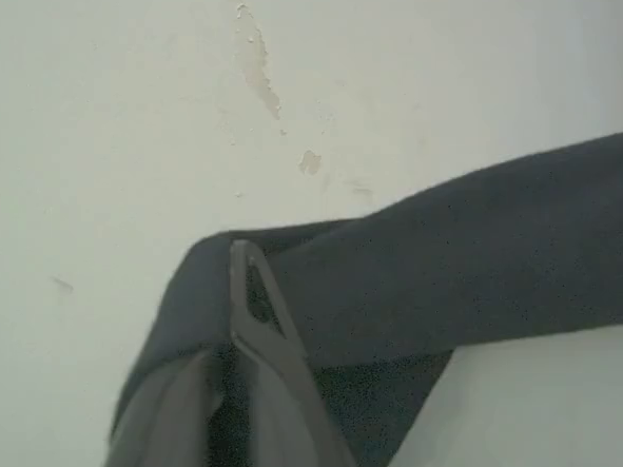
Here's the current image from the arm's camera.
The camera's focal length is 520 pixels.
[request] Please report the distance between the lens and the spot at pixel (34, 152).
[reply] ~33.3 cm
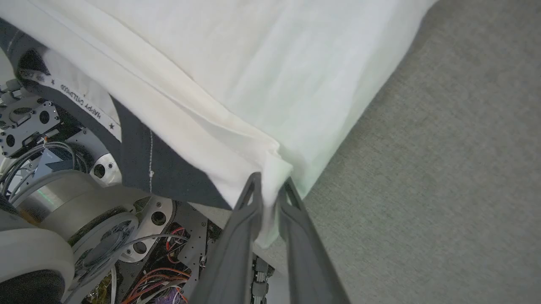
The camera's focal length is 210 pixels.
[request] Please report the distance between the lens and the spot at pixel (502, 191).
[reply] ~10.5 cm
